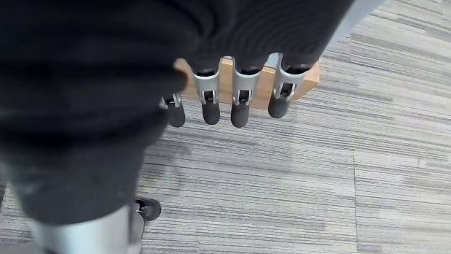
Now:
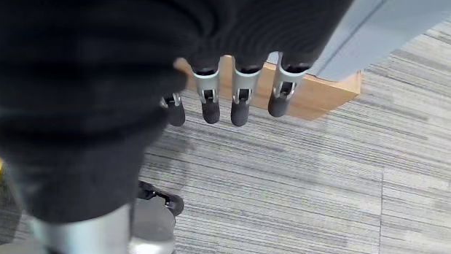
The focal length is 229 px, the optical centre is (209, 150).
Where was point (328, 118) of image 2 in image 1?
[296, 108]
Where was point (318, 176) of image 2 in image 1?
[291, 165]
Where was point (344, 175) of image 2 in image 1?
[316, 162]
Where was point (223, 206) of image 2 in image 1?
[201, 205]
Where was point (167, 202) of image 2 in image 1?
[141, 207]
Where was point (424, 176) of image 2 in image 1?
[393, 155]
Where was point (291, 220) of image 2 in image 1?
[269, 210]
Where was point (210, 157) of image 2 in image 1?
[185, 157]
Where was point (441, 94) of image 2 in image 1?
[403, 74]
